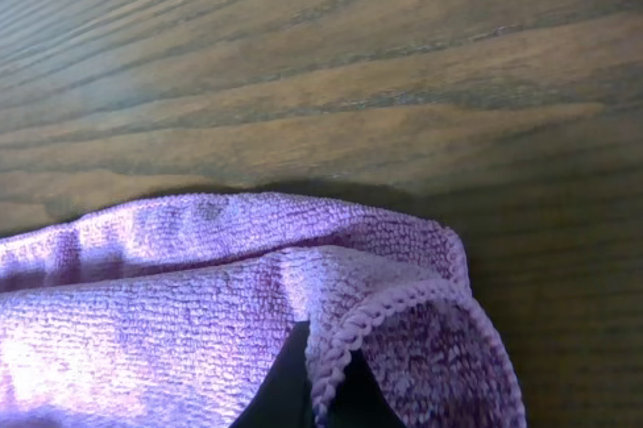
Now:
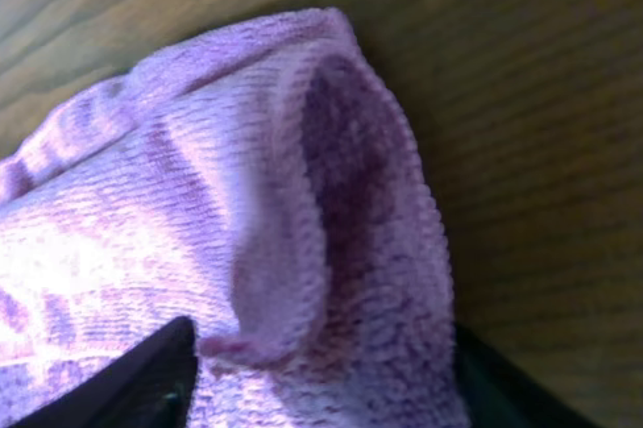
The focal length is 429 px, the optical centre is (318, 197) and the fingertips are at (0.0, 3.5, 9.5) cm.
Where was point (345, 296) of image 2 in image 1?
out of view
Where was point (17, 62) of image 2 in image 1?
[102, 137]
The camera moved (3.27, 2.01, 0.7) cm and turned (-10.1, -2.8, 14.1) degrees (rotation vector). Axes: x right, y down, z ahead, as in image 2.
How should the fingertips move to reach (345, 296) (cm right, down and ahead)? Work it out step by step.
In image 1: out of view, so can't triangulate
Depth ≈ 8.7 cm
Right of the camera = (x - centre x) * depth / focal length = (345 - 318) * 8.7 / 429 = 0.5 cm
Down from the camera = (y - centre y) * depth / focal length = (296 - 197) * 8.7 / 429 = 2.0 cm
Offset = (right, down, depth) - fingertips = (0.5, 2.0, 8.7) - (0.0, 3.5, 9.5) = (0.5, -1.5, -0.8) cm
Between the fingers? maybe
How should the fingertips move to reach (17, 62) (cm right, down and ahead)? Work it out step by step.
In image 1: (102, 137)
Lens distortion: small
Without the rotation = (102, 137) rotated by (10.1, 2.8, -14.1) degrees = (104, 114)
Disparity in x = 104 - 17 = 87 px
Pixels from centre = 104 - 318 = -214 px
Depth = (focal length * move right - pixels from centre * move ahead) / disparity = (429 * 3.27 - (-214) * 0.7) / 87 = (1402.83 - (-149.8)) / 87 = 1552.63 / 87 = 17.8 cm
Right of the camera ≈ -12.7 cm
Down from the camera ≈ -5.7 cm
Offset = (right, down, depth) - fingertips = (-12.7, -5.7, 17.8) - (0.0, 3.5, 9.5) = (-12.7, -9.2, 8.3) cm
Between the fingers? no
